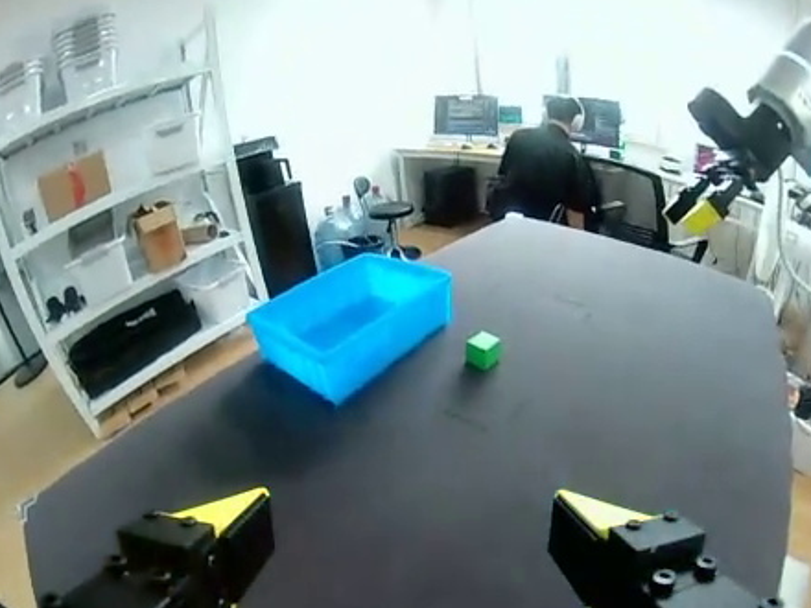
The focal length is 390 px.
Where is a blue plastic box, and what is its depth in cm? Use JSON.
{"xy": [352, 301], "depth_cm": 59.2}
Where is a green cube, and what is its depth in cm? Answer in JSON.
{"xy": [485, 345], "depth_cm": 44.1}
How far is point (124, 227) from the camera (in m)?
1.339
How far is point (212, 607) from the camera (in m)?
0.065
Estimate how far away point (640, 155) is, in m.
2.161
